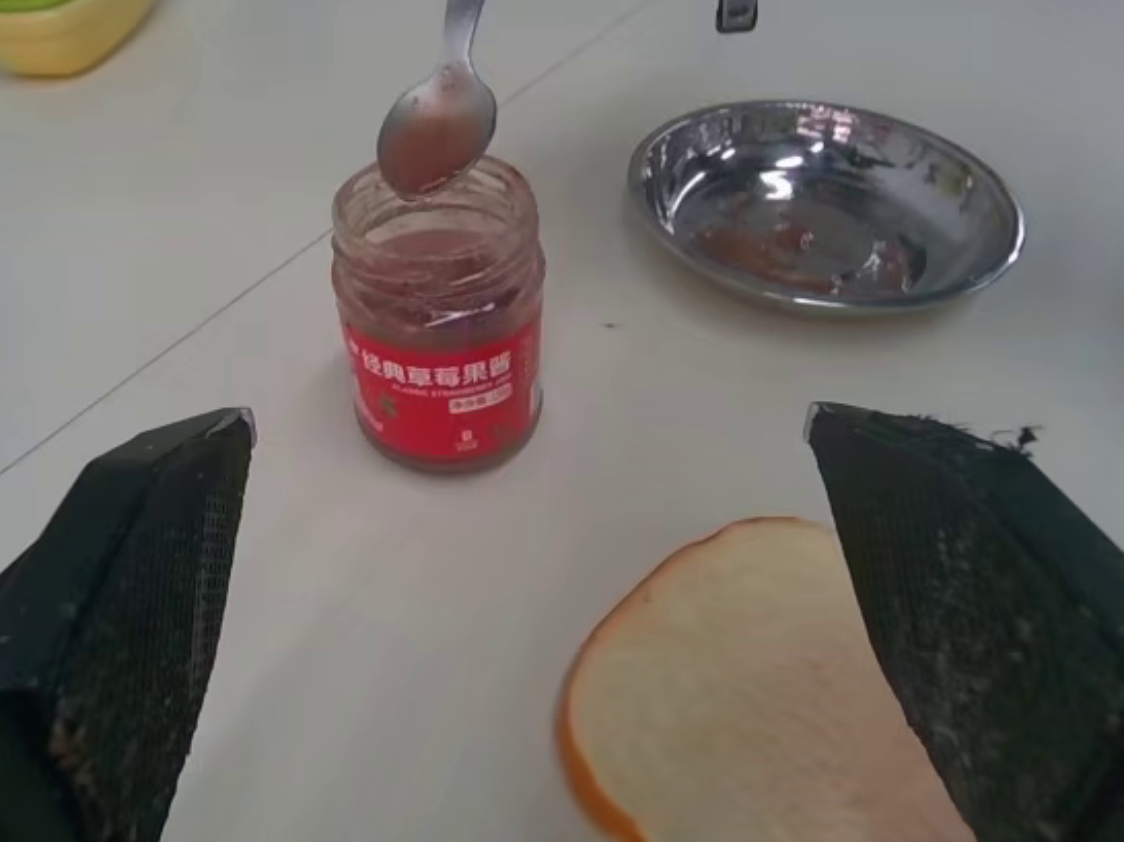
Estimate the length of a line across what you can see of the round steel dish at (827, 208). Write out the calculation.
Real span ≈ 14.1 cm
Edges: (631, 192), (1023, 225)
Span in pixels = √((1023 − 631)² + (225 − 192)²) = 393 px
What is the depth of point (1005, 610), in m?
0.066
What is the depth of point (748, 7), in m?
0.283
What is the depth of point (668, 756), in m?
0.179
